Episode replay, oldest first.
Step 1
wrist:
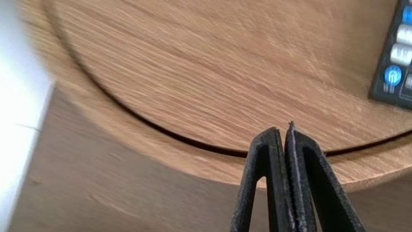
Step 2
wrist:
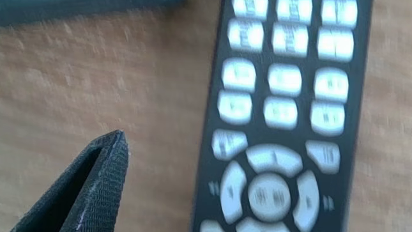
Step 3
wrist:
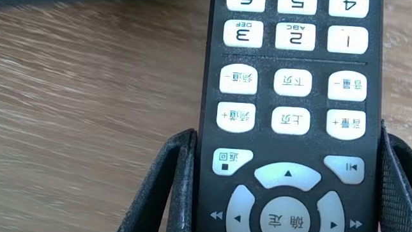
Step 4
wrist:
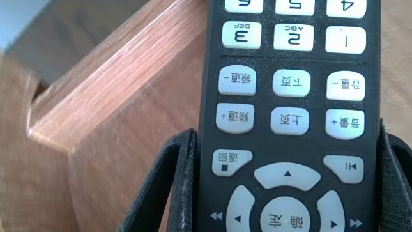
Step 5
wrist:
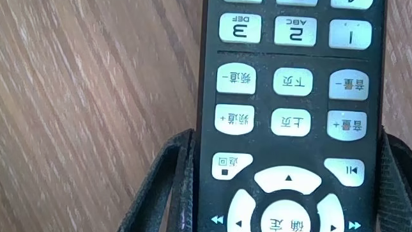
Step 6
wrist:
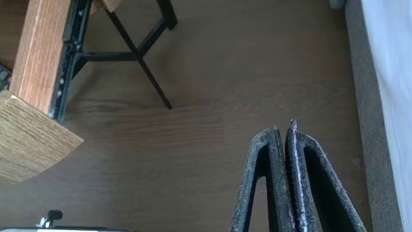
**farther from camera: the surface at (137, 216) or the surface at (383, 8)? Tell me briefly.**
It's the surface at (137, 216).

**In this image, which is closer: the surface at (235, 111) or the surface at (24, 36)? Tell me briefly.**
The surface at (24, 36) is the nearer one.

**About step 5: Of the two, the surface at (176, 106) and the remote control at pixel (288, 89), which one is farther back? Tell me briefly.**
The surface at (176, 106) is farther.

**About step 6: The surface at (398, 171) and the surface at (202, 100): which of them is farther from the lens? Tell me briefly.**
That would be the surface at (202, 100).

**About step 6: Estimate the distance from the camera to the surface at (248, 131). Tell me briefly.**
Approximately 95.3cm.

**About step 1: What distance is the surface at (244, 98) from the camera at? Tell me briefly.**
Roughly 27.5cm from the viewpoint.

